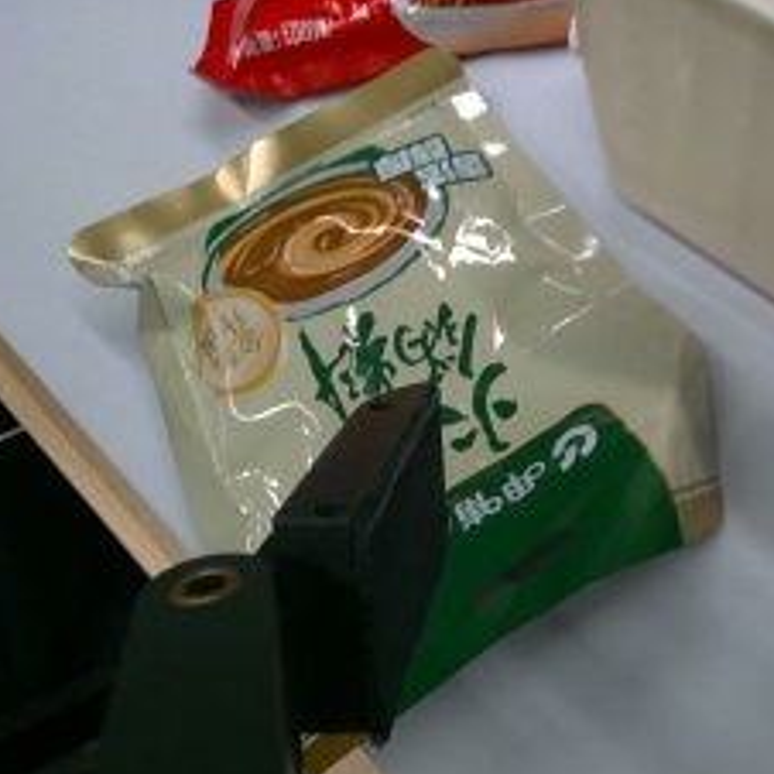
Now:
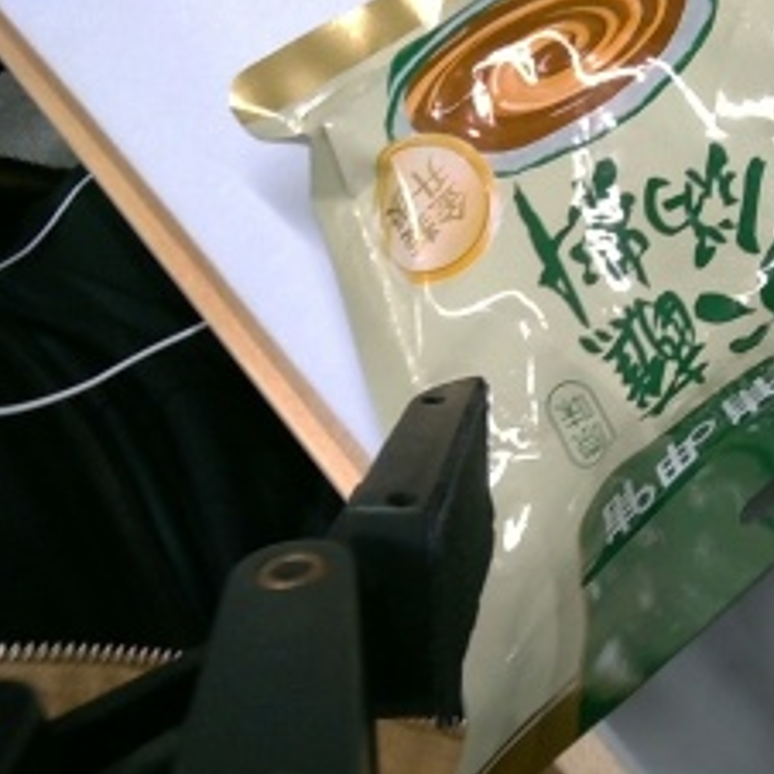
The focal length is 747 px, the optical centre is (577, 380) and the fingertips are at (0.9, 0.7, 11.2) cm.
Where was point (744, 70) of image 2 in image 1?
[465, 255]
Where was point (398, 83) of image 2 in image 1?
[213, 249]
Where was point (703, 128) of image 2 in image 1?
[437, 293]
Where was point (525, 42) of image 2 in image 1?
[311, 226]
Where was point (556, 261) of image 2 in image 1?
[328, 383]
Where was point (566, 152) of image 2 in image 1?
[339, 306]
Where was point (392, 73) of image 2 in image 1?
[208, 241]
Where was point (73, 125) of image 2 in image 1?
out of view
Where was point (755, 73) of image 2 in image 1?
[472, 257]
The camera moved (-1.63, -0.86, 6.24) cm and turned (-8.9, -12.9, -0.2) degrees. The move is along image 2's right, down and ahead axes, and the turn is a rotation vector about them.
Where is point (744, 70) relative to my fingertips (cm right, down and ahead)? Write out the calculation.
Match in image 1: (465, 255)
Lens distortion: small
With the camera's turn undone = (465, 255) rotated by (8.9, 12.9, 0.2) degrees = (634, 133)
Shift in x = 634 - 744 = -110 px
Pixels from centre = 634 - 577 = 57 px
Depth = (focal length * move right - pixels from centre * move ahead) / shift = (747 * (-1.63) - 57 * 6.24) / (-110) = (-1217.61 - 355.68) / (-110) = -1573.29 / (-110) = 14.3 cm
Right of the camera = (x - centre x) * depth / focal length = (744 - 577) * 14.3 / 747 = 3.2 cm
Down from the camera = (y - centre y) * depth / focal length = (70 - 380) * 14.3 / 747 = -5.9 cm
Offset = (right, down, depth) - fingertips = (3.2, -5.9, 14.3) - (0.9, 0.7, 11.2) = (2.3, -6.6, 3.1) cm
If I closed now, would that point be between the fingertips? no
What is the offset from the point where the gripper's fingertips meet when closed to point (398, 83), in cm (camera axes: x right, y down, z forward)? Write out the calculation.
Match in image 1: (213, 249)
Lens distortion: small
With the camera's turn undone = (213, 249) rotated by (8.9, 12.9, 0.2) degrees = (395, 139)
Shift in y = 139 - 83 = 56 px
Pixels from centre = 139 - 380 = -241 px
Depth = (focal length * move down - pixels from centre * move ahead) / shift = (747 * (-0.86) - (-241) * 6.24) / 56 = (-642.42 - (-1503.84)) / 56 = 861.42 / 56 = 15.4 cm
Right of the camera = (x - centre x) * depth / focal length = (398 - 577) * 15.4 / 747 = -3.7 cm
Down from the camera = (y - centre y) * depth / focal length = (83 - 380) * 15.4 / 747 = -6.1 cm
Offset = (right, down, depth) - fingertips = (-3.7, -6.1, 15.4) - (0.9, 0.7, 11.2) = (-4.6, -6.8, 4.2) cm
If I closed now, would that point be between the fingertips? no
